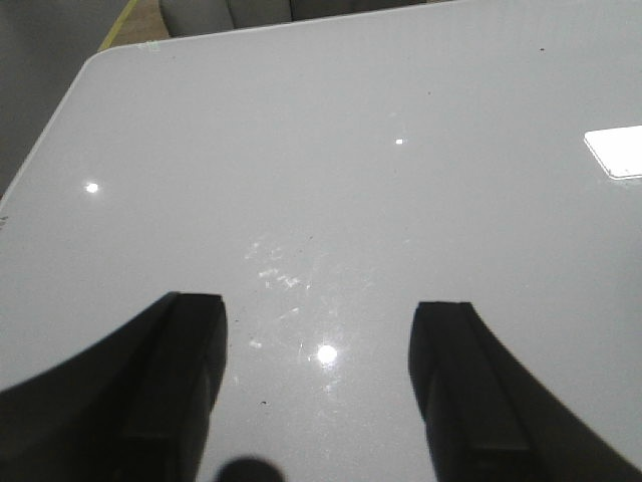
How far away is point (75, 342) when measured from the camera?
38.4 centimetres

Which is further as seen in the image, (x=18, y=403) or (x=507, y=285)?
(x=507, y=285)

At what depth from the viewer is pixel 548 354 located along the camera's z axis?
1.080 ft

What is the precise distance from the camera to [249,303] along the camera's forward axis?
39.0 centimetres

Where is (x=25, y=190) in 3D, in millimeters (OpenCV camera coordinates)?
(-321, -31, 538)

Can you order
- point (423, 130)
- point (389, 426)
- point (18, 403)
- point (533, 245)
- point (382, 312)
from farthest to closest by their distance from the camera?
1. point (423, 130)
2. point (533, 245)
3. point (382, 312)
4. point (389, 426)
5. point (18, 403)

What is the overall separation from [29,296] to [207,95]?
328 mm

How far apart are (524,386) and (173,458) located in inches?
2.30

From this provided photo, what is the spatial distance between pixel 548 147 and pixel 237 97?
0.37 meters

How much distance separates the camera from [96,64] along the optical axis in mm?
748

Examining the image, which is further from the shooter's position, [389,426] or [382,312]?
[382,312]

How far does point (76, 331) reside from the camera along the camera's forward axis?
39.2 cm

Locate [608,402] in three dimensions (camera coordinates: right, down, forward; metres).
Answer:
(0.175, 0.112, 0.303)

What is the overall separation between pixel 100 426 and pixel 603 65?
64.9 cm

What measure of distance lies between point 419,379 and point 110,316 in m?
0.35

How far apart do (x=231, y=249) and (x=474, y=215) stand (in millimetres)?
215

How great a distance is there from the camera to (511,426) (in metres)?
0.07

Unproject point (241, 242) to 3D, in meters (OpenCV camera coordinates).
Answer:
(-0.072, 0.021, 0.441)

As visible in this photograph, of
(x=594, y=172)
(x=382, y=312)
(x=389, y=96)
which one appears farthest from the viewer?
(x=389, y=96)

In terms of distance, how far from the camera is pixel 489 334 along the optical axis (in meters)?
0.10

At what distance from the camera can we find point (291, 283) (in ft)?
1.31

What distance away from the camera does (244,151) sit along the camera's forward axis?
542 millimetres
